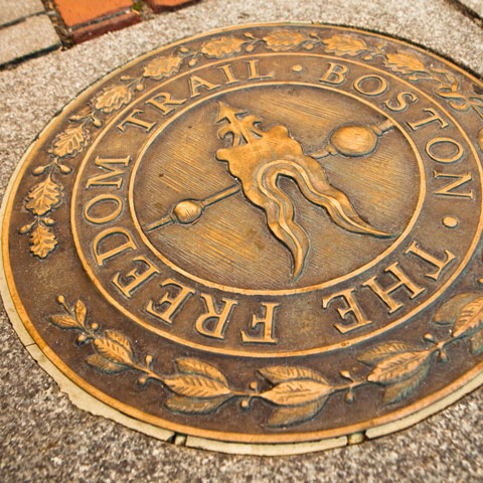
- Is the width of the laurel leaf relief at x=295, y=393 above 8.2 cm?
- no
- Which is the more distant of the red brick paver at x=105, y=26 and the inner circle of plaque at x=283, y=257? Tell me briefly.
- The red brick paver, by depth.
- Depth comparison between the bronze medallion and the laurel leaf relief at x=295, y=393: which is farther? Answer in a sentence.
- My answer is the bronze medallion.
